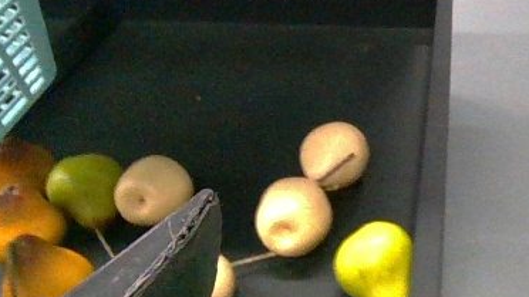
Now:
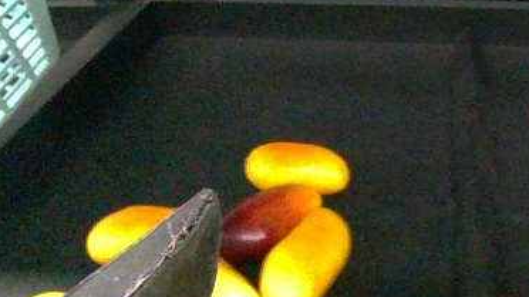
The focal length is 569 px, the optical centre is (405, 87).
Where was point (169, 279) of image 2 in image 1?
on the gripper
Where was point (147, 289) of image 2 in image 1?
on the gripper
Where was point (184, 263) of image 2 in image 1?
on the gripper
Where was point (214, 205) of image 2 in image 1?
on the gripper
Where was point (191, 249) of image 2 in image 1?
on the gripper
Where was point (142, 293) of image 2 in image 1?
on the gripper
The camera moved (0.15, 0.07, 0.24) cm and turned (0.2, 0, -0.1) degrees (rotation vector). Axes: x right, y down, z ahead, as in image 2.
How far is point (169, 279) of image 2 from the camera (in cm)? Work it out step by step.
In image 1: it moves with the camera, so can't triangulate
Depth ≈ 8.0 cm
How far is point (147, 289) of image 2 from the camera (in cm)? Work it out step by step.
In image 1: it moves with the camera, so can't triangulate
Depth ≈ 7.5 cm
